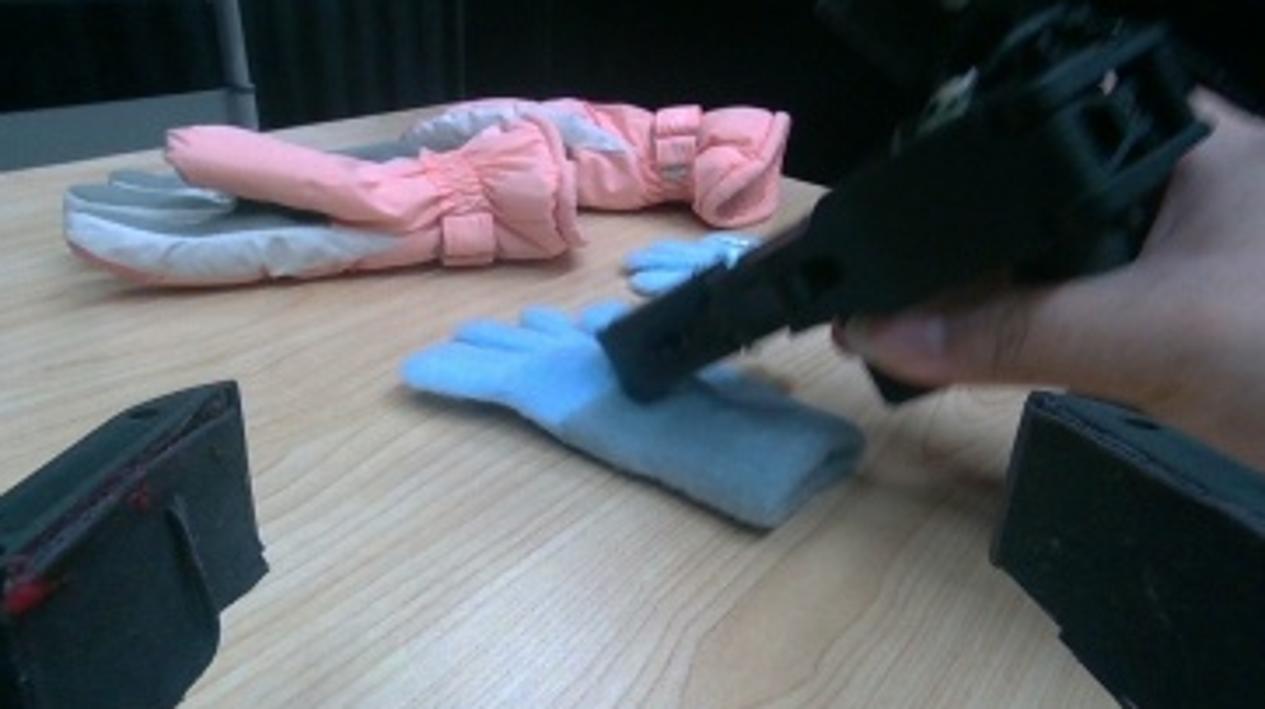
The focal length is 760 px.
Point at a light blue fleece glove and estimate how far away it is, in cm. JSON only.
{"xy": [739, 448], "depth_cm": 20.2}
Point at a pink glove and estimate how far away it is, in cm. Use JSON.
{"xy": [476, 204], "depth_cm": 31.5}
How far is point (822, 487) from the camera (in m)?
0.212
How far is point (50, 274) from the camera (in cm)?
31.2
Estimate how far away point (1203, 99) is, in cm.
15.6
